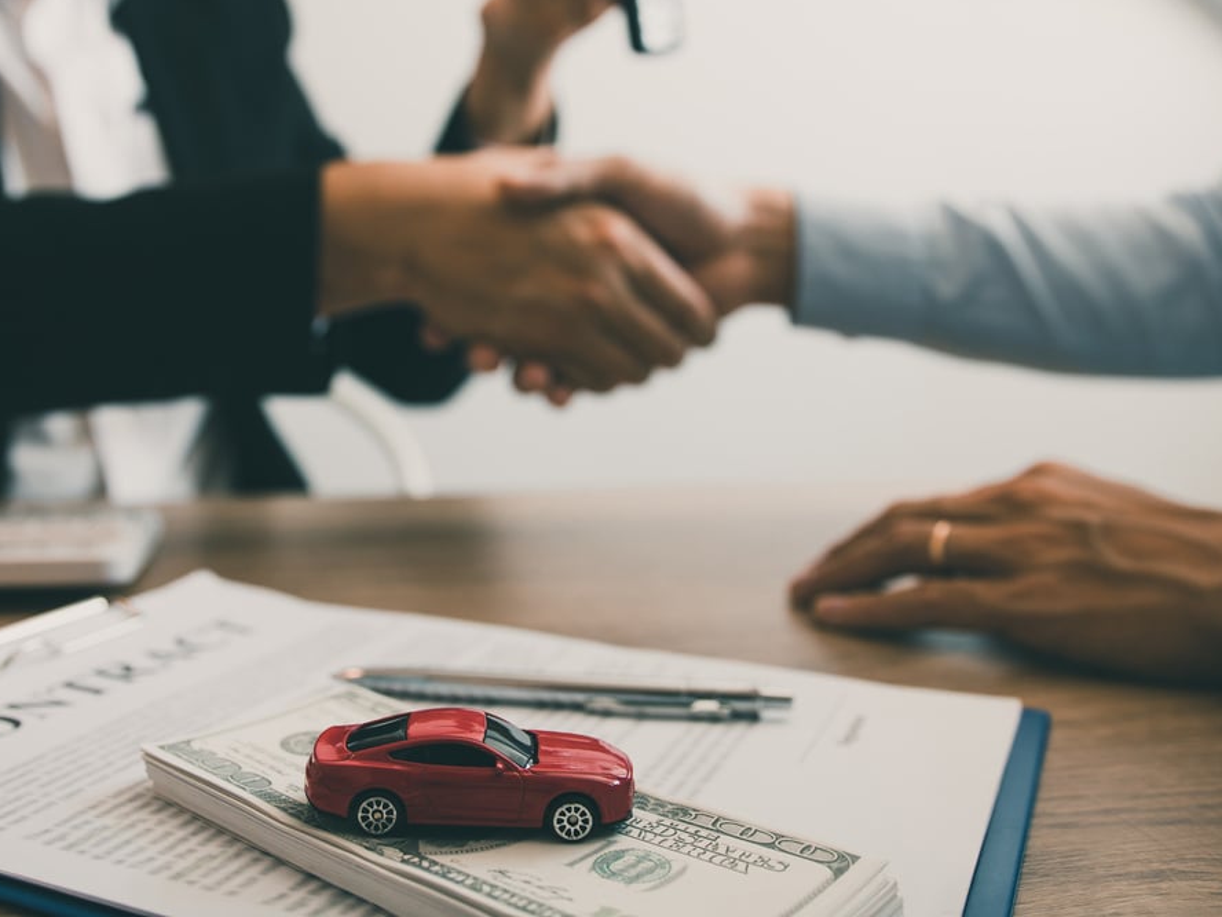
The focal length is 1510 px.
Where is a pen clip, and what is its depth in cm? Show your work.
Position in the image: (669, 709)
Opposite edges: (580, 707), (760, 712)
Span in the image = sqrt((760 - 580)^2 + (712 - 707)^2) = 180 px
Real span ≈ 5.1 cm
Distance = focal length * real span / span in the image = 1510 * 5.1 / 180 = 42.8 cm
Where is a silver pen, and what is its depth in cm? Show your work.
Position in the image: (570, 694)
Opposite edges: (336, 675), (787, 704)
Span in the image = sqrt((787 - 336)^2 + (704 - 675)^2) = 452 px
Real span ≈ 13.1 cm
Distance = focal length * real span / span in the image = 1510 * 13.1 / 452 = 43.8 cm
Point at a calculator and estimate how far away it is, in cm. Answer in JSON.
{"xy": [6, 550], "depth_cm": 54.8}
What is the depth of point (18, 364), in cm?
64.3
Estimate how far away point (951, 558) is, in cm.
52.3
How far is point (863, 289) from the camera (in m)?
0.694
